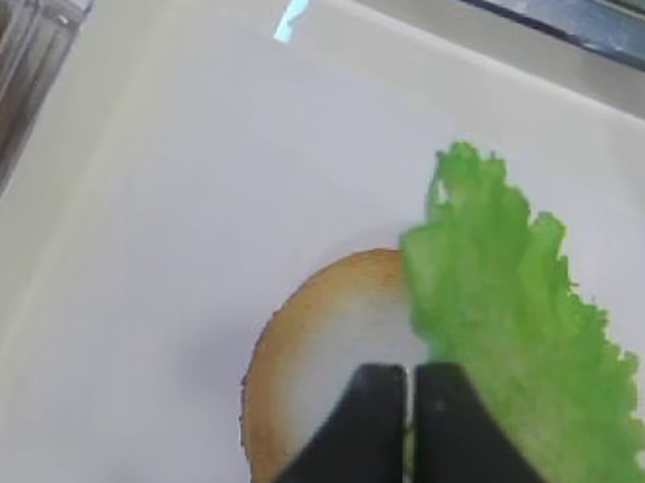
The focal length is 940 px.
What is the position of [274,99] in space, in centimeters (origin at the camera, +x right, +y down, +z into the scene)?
(-1.7, -5.1, 33.7)

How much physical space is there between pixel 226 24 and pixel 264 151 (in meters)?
0.053

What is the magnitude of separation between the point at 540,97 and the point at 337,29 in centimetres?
8.0

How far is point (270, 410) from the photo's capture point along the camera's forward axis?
291 millimetres

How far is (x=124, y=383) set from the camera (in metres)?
0.350

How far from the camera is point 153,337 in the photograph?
13.66 inches

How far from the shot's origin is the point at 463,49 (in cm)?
30.3

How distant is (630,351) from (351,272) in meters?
0.085

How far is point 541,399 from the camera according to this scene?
152 millimetres

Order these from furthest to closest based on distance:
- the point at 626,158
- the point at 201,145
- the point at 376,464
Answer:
the point at 201,145 > the point at 626,158 > the point at 376,464

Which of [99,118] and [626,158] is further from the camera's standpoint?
[99,118]

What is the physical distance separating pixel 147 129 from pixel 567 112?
0.162 metres

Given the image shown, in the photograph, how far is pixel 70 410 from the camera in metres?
0.361

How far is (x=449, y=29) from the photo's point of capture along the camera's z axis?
0.986 ft

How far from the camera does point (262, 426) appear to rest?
0.957 ft

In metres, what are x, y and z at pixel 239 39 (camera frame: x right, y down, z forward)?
(-0.030, -0.074, 0.348)

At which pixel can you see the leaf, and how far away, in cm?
(534, 339), 15.4 cm
